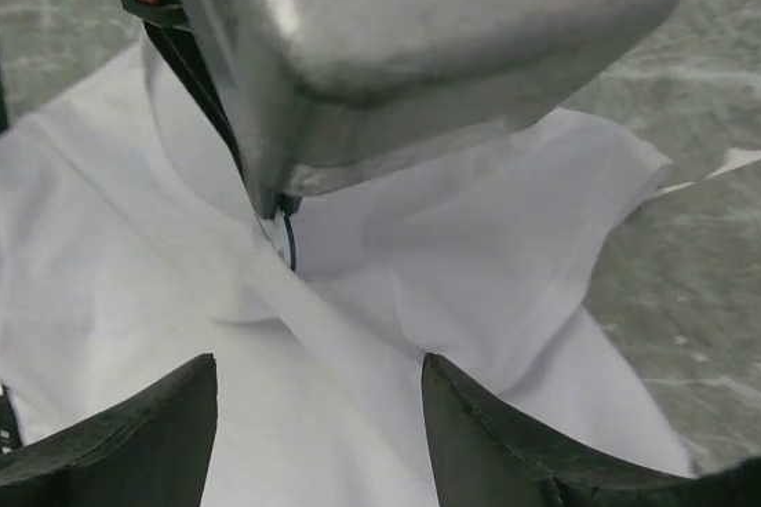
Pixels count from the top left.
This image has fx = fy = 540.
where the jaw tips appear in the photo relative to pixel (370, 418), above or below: above
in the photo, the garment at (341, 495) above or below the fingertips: below
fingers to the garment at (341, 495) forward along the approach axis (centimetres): 2.2
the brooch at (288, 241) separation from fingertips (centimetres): 7.2
